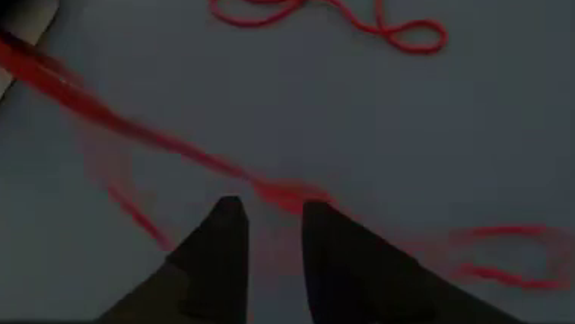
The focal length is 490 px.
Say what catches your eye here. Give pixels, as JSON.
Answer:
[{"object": "red rubber band", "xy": [81, 99]}]

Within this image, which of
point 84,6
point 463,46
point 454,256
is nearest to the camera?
point 454,256

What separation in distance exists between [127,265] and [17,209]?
0.217 ft

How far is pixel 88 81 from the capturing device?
0.257 metres

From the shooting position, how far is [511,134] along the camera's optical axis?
0.225 m

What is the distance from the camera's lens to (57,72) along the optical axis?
0.262m

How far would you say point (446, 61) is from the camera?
24.3 centimetres

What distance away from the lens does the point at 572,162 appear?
0.218 metres

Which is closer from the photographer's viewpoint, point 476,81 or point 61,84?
point 476,81

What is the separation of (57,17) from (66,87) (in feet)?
0.180

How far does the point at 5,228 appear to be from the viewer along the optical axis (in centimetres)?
22.3

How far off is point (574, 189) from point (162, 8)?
22.1 cm

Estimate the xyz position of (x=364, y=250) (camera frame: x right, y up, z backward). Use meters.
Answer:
(0.012, -0.014, -0.083)

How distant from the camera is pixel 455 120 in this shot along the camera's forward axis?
0.229m

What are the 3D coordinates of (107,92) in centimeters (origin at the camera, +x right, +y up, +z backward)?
(-9.6, 3.7, -25.3)

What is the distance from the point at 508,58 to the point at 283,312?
157 mm

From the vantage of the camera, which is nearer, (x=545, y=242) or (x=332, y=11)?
(x=545, y=242)

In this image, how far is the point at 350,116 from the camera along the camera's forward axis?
0.770 feet
